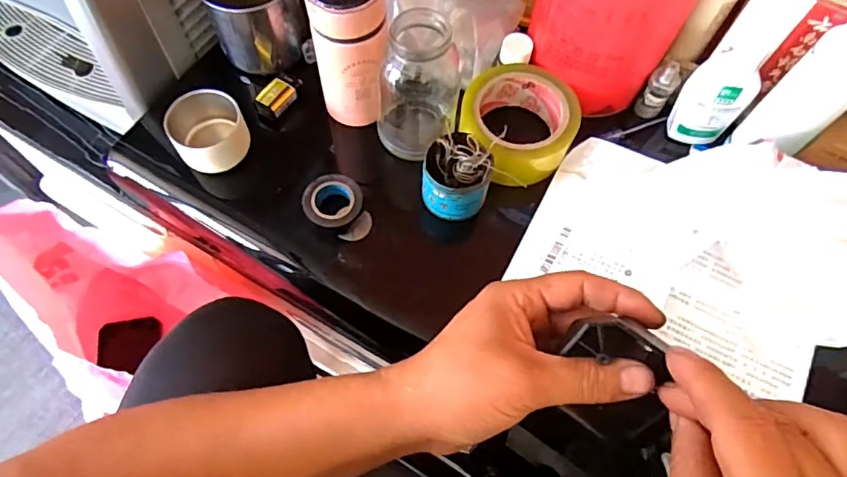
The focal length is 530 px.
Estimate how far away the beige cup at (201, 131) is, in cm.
49.5
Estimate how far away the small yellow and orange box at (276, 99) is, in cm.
51.8
